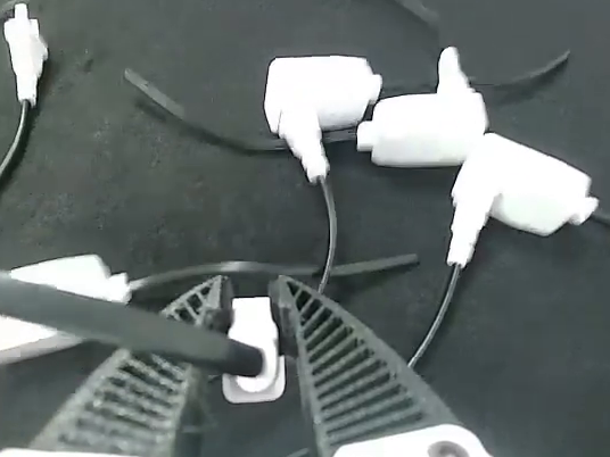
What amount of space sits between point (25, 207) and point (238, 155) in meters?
0.099

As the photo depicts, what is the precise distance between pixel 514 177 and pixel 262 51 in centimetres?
15.0

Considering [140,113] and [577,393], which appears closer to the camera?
[577,393]

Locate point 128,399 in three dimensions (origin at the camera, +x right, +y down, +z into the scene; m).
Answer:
(-0.030, 0.029, 0.088)

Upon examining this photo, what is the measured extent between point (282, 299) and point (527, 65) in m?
0.240

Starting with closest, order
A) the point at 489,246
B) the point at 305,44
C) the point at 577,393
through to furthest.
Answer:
the point at 577,393 → the point at 489,246 → the point at 305,44

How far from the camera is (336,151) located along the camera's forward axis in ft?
0.839

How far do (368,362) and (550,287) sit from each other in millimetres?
160

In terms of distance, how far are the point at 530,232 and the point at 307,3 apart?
18.1 cm

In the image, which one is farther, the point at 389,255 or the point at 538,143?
the point at 538,143

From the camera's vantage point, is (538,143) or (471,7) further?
(471,7)

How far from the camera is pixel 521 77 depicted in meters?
0.285

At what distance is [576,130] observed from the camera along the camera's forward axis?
27.1 centimetres

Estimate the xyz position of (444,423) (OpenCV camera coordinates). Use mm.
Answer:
(22, 31, 85)

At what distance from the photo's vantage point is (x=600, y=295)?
228 mm

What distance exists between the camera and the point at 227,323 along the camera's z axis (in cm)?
12.1

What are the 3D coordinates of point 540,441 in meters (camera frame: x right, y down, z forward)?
(0.087, 0.079, 0.197)

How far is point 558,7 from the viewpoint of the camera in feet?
1.041

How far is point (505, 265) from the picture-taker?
9.12 inches

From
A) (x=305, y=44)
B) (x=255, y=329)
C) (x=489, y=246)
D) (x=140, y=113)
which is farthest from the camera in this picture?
(x=305, y=44)

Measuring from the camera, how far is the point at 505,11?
0.312 m

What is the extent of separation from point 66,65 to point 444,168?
204 mm

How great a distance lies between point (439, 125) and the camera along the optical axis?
0.772ft
